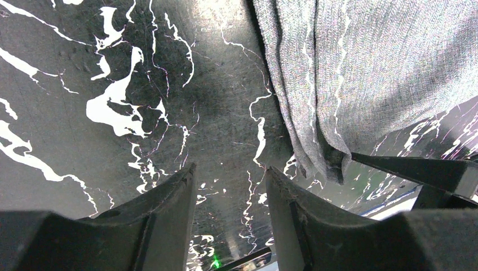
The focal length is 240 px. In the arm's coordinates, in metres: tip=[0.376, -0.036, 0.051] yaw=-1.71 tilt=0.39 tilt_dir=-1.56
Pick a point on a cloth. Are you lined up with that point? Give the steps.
Cloth: pixel (372, 59)
Where the gripper would land: (212, 129)
Gap right in the image ≈ 0.120 m
Gap up in the image ≈ 0.034 m
Image right, in the arm's axes = (cos(yaw), sin(yaw)) = (cos(-1.71), sin(-1.71)) = (-0.139, -0.990)
Image up, in the arm's axes = (-sin(yaw), cos(yaw)) = (0.990, -0.139)
Move = gap right · image right + gap up · image up = 0.120 · (-0.139, -0.990) + 0.034 · (0.990, -0.139) = (0.017, -0.124) m
Goal = tip + move = (0.376, -0.036) + (0.017, -0.124) = (0.393, -0.160) m
Length of the move = √(0.017² + (-0.124)²) = 0.125 m
Lined up (within 0.02 m)? 0.125 ≥ 0.02, so no
